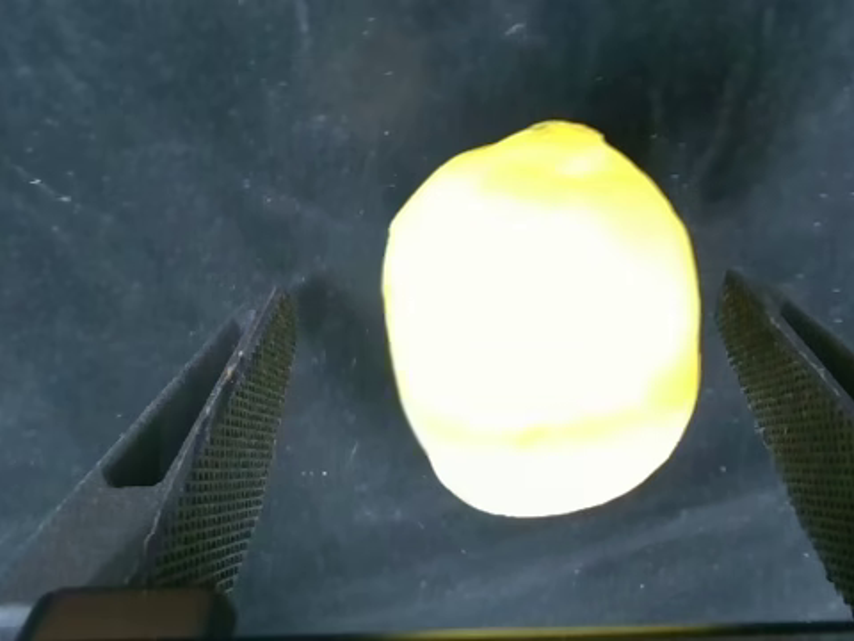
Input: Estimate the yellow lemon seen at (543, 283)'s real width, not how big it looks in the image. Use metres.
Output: 0.056 m wide.
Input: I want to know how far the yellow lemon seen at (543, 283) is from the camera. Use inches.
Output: Around 3.7 in.
